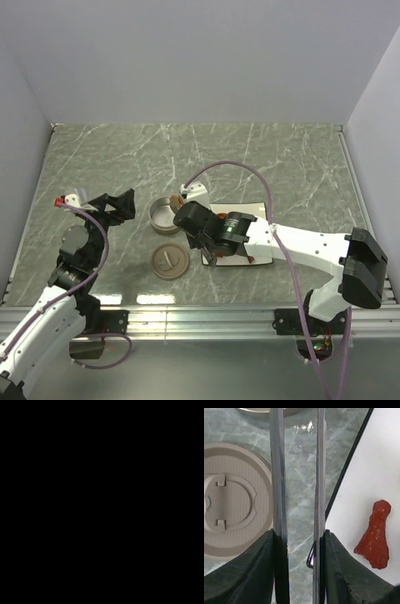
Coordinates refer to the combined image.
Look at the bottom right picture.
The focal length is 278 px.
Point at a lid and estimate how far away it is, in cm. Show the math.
Location: (220, 501)
Edge pixels: (218, 443), (218, 558)
Size in pixels = 558 - 443 = 115 px
Actual size ≈ 11.1 cm
Depth = focal length * actual size / size in pixels = 278 * 11.1 / 115 = 26.8 cm
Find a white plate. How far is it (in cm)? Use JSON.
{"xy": [395, 456], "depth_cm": 25.7}
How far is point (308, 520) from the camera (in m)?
0.28
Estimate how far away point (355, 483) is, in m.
0.26
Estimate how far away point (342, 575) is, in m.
0.09
